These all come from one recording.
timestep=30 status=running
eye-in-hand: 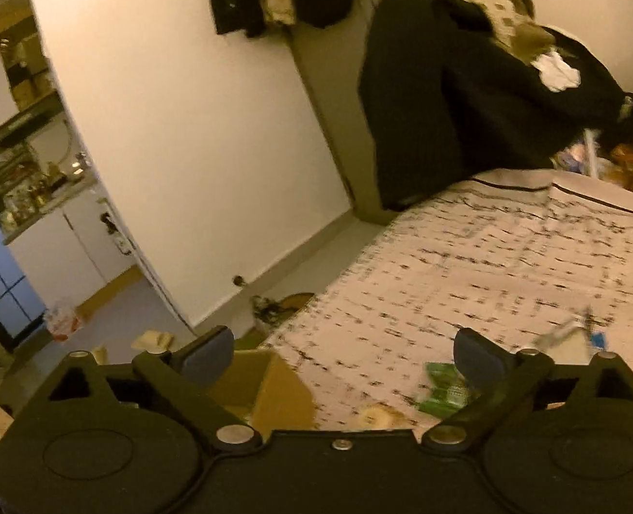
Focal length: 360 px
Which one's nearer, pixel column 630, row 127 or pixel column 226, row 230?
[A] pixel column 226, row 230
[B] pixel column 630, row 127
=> [B]
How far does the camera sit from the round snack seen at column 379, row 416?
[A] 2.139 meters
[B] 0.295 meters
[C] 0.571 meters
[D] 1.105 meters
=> [B]
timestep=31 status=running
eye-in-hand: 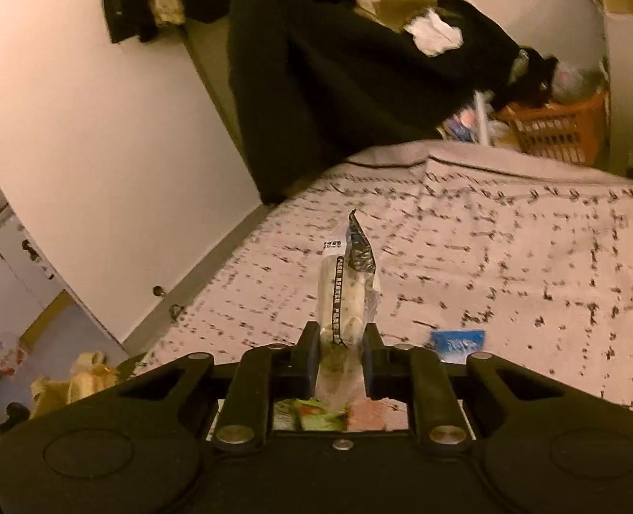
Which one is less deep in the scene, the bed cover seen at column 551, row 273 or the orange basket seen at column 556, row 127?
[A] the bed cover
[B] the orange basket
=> [A]
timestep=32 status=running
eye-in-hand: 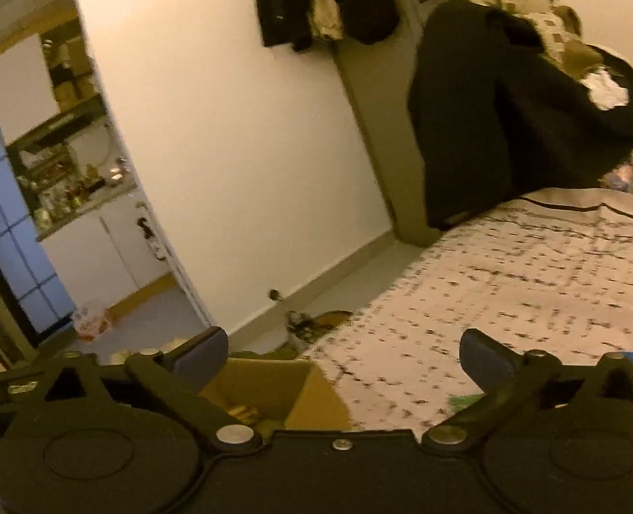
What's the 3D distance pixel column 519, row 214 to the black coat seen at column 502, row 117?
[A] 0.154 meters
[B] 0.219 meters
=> [A]
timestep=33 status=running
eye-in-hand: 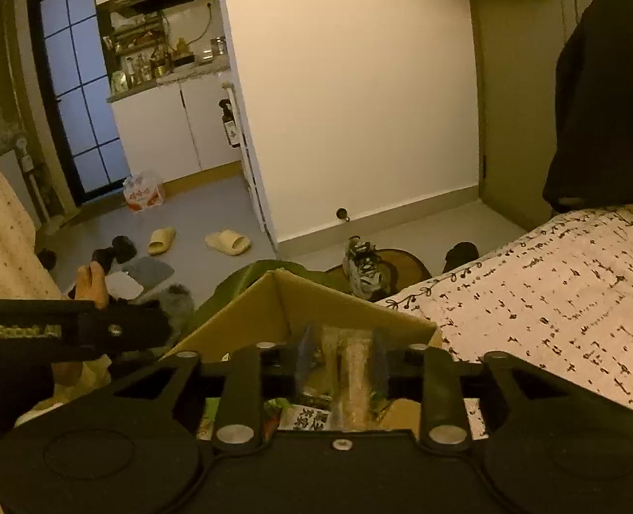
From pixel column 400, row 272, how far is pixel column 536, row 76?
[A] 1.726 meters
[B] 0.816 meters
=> [B]
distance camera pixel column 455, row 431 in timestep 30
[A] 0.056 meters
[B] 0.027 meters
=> [A]
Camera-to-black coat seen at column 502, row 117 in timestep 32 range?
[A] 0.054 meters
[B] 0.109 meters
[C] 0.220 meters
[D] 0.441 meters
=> [D]
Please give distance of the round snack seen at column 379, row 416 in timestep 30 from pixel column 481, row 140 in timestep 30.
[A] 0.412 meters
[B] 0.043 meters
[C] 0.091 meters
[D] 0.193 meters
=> [A]
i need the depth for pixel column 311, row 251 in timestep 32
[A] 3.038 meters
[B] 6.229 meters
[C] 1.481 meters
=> [C]
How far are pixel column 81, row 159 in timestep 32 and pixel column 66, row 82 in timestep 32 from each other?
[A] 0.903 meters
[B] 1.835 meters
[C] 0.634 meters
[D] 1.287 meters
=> [C]
